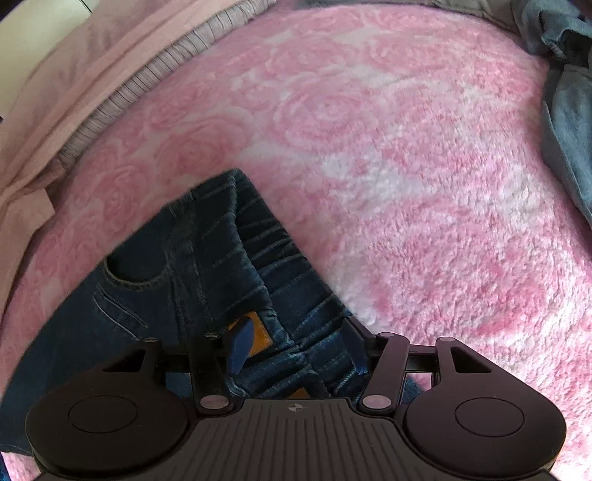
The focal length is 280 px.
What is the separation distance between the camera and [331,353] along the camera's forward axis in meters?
0.149

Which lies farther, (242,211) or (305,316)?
(242,211)

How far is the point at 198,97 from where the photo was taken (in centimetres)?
33.8

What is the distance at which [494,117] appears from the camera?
0.195 m

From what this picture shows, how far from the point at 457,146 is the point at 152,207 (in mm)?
318

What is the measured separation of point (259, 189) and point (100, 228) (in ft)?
0.799

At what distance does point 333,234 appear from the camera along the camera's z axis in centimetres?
20.3

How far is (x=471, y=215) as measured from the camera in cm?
17.3

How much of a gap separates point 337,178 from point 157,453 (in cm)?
21.8

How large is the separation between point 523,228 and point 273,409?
8.31 inches

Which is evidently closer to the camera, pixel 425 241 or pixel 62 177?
pixel 425 241

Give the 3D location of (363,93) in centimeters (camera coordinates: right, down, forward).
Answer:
(7.5, -17.5, 25.0)

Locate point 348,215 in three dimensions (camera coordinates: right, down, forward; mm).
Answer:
(42, -32, 204)

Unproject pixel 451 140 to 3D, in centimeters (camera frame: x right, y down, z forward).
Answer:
(14.1, -10.5, 20.0)

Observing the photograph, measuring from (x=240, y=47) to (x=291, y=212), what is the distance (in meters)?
0.372

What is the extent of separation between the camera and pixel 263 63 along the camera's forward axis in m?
0.328

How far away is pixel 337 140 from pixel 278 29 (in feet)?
1.100

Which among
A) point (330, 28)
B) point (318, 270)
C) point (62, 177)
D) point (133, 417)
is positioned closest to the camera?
point (133, 417)

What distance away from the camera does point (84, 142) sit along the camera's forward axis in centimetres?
38.7

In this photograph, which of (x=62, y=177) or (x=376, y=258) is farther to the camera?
(x=62, y=177)

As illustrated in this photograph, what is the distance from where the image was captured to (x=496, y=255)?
0.512 ft

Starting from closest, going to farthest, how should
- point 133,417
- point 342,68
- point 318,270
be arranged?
1. point 133,417
2. point 318,270
3. point 342,68

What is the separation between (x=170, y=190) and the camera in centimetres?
28.1
